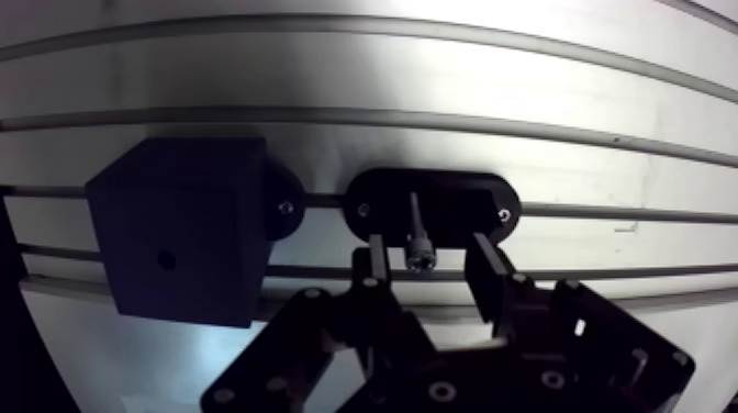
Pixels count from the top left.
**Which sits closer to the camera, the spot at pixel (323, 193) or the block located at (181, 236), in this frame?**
The block located at (181, 236).

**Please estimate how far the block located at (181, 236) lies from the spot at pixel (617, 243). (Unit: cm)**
Approximately 27.7 centimetres.

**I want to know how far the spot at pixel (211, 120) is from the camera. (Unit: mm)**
Approximately 223 millimetres.

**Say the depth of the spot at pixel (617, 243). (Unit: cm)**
Approximately 25.8 centimetres.

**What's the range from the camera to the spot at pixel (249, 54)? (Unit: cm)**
Approximately 20.6 centimetres.

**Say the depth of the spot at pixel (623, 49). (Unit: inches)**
Approximately 7.9 inches.

